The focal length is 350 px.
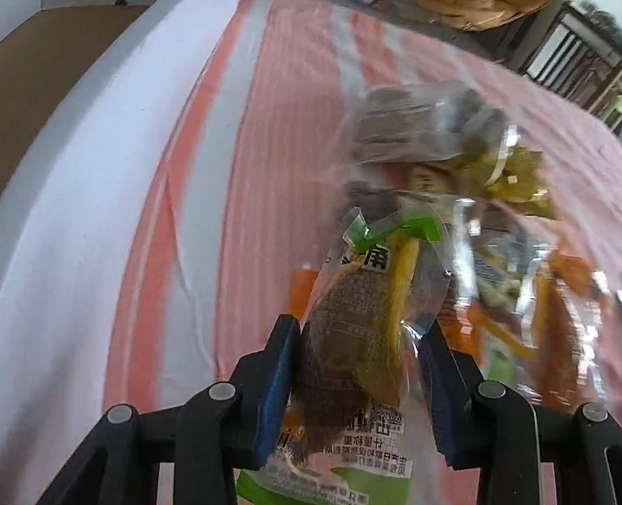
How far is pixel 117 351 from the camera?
0.157 metres

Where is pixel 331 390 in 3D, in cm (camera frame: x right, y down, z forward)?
(0.5, 3.9, 9.4)

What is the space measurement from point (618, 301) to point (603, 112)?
1.883 m

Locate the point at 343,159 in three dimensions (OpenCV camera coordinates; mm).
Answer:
(24, -71, 265)

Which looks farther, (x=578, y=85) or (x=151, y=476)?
(x=578, y=85)

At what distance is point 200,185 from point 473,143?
0.662 feet

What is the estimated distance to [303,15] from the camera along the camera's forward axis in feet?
1.303

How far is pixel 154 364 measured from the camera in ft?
0.523

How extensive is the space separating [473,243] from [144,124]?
21.9cm

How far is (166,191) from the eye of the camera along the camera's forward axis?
0.696ft

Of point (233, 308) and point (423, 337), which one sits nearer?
point (423, 337)

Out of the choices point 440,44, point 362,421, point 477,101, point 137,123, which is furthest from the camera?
point 440,44

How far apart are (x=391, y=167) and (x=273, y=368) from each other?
0.695ft

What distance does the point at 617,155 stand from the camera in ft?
1.663

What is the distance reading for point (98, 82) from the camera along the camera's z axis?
4.46 inches

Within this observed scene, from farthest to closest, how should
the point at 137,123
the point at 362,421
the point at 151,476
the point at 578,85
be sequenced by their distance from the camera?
the point at 578,85 → the point at 137,123 → the point at 362,421 → the point at 151,476

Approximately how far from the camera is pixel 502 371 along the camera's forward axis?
0.617ft

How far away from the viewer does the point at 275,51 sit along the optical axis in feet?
1.087

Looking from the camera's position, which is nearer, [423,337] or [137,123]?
[423,337]

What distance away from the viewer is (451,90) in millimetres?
277

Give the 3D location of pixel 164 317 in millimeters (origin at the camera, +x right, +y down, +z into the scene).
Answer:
(-77, 34, 173)

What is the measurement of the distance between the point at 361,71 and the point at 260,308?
28.7cm

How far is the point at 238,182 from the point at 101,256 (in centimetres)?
10.9
